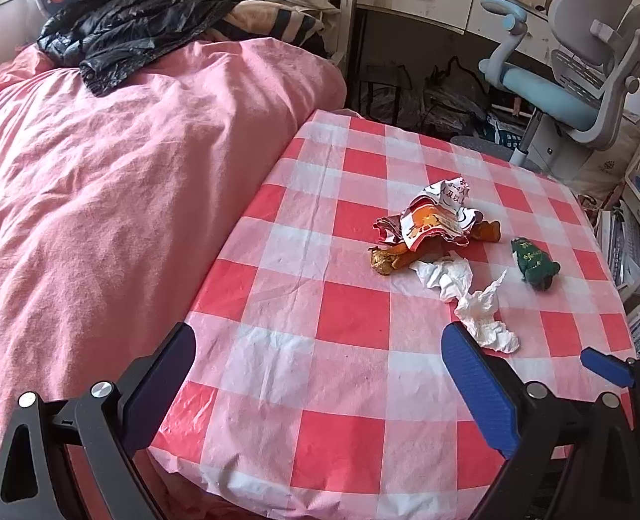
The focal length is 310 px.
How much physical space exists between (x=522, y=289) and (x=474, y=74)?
153.0cm

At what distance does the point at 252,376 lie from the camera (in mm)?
192

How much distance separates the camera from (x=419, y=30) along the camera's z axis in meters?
1.173

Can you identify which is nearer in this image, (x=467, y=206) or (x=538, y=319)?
(x=538, y=319)

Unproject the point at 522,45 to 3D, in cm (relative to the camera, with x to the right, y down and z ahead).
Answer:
(75.7, -77.4, 73.4)

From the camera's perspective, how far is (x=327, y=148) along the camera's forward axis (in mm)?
383

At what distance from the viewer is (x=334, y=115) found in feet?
1.451

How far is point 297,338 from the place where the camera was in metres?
0.217

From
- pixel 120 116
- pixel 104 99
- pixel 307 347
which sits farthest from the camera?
pixel 104 99

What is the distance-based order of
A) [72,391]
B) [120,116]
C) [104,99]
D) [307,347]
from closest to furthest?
[72,391] → [307,347] → [120,116] → [104,99]

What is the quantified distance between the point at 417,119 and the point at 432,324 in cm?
131.5

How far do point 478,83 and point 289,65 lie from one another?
131.8 cm

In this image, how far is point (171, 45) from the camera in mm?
413

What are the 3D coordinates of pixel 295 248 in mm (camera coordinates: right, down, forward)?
(-21, -11, 271)

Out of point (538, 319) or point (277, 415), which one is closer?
point (277, 415)

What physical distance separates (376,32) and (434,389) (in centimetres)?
163.7

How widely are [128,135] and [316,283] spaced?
0.266 metres

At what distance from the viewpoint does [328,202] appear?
316 mm

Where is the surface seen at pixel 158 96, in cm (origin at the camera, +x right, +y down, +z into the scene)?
(-23.6, -23.3, 35.3)

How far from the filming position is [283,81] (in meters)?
0.428

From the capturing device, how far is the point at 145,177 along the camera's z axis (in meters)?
0.238

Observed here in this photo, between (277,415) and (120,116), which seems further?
(120,116)

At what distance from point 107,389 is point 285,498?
139 millimetres
